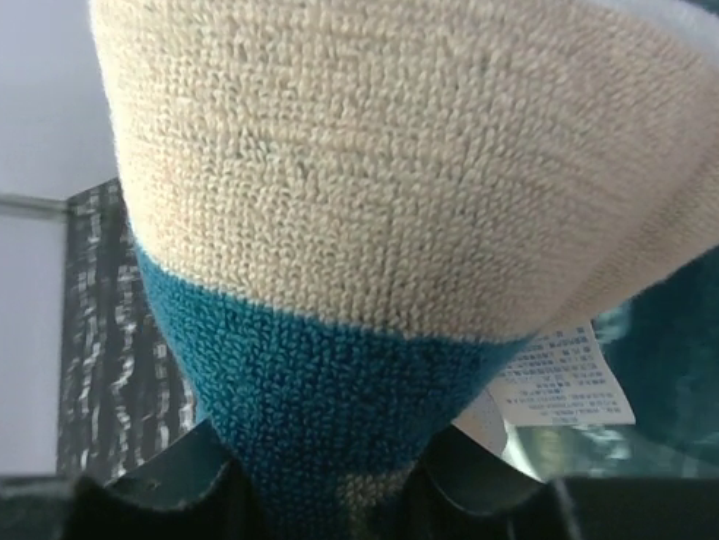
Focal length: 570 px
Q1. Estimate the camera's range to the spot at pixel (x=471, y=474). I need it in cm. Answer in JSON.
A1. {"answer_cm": 7.5}

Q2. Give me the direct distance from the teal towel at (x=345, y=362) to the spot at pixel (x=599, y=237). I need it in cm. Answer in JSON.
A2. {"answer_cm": 3.9}

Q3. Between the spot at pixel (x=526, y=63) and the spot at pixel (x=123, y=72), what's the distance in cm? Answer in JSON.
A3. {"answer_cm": 4.9}

